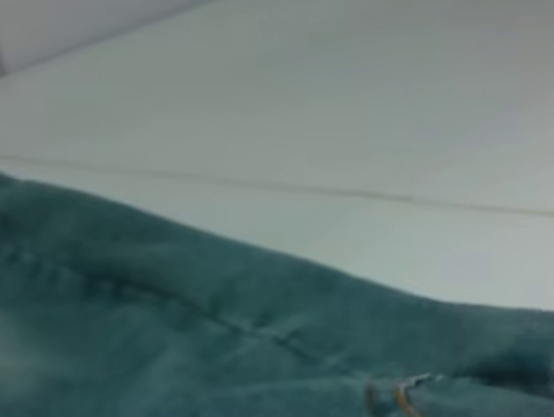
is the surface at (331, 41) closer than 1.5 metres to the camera Yes.
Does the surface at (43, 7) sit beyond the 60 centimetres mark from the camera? Yes.
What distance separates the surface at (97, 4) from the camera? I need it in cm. 108.5
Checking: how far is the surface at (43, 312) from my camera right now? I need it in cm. 43.3
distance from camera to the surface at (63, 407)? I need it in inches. 12.7
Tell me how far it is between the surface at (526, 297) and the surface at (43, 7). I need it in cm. 75.3
